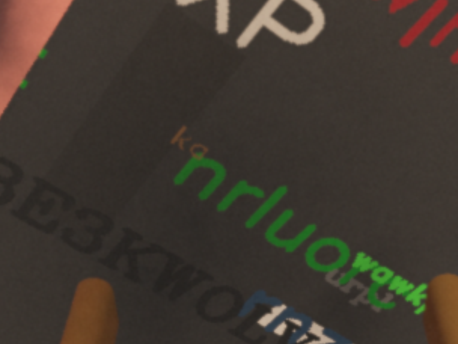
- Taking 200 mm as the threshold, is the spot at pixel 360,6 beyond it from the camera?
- no
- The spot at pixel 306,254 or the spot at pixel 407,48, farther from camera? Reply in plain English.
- Measured from the camera, the farther of the spot at pixel 306,254 and the spot at pixel 407,48 is the spot at pixel 306,254.
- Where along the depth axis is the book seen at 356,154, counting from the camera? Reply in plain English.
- From the viewpoint of this photo, the book seen at 356,154 is 153 mm away.
